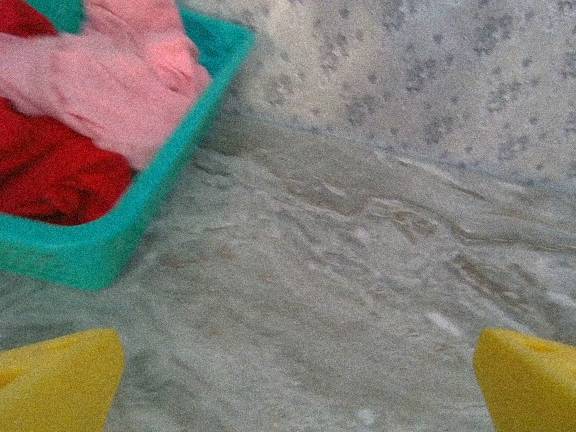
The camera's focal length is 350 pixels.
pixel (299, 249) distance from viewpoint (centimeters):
33.0
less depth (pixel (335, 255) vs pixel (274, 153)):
pixel (335, 255)
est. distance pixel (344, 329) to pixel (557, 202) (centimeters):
40.9
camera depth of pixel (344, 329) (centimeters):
28.2
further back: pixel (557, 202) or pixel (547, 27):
pixel (557, 202)
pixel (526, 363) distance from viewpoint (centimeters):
7.4
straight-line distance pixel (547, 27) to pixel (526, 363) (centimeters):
47.6
